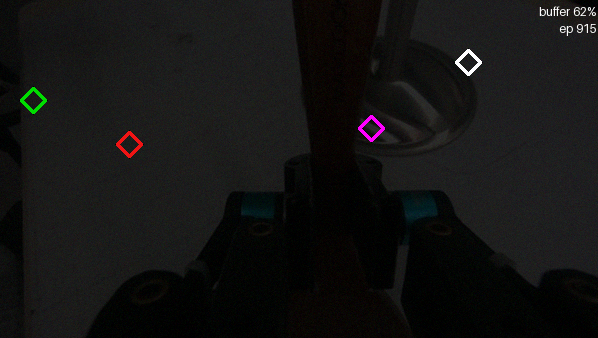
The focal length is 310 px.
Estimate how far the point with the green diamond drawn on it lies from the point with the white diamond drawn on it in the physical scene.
41.9cm

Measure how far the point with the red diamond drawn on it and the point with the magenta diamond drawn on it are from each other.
20.0cm

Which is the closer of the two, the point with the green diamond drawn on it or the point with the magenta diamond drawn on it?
the point with the magenta diamond drawn on it

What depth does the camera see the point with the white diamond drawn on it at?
28.1cm

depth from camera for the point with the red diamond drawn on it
25.6cm

